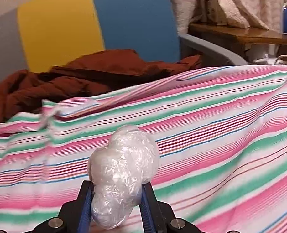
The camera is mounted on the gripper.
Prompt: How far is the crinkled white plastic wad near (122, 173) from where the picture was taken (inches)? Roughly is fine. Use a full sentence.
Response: The distance between the lens and the crinkled white plastic wad near (122, 173) is 4 inches.

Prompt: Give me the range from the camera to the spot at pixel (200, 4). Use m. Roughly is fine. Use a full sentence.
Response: The distance between the lens and the spot at pixel (200, 4) is 1.04 metres.

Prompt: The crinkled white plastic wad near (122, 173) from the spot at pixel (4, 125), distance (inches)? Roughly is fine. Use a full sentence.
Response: The distance of the crinkled white plastic wad near (122, 173) from the spot at pixel (4, 125) is about 14 inches.

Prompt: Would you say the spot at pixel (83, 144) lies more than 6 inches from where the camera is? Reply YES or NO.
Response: YES.

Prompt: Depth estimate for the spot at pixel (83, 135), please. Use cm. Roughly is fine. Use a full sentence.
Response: From the viewpoint of this photo, the spot at pixel (83, 135) is 29 centimetres away.

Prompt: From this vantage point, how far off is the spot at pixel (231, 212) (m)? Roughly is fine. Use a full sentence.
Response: The camera is separated from the spot at pixel (231, 212) by 0.16 metres.

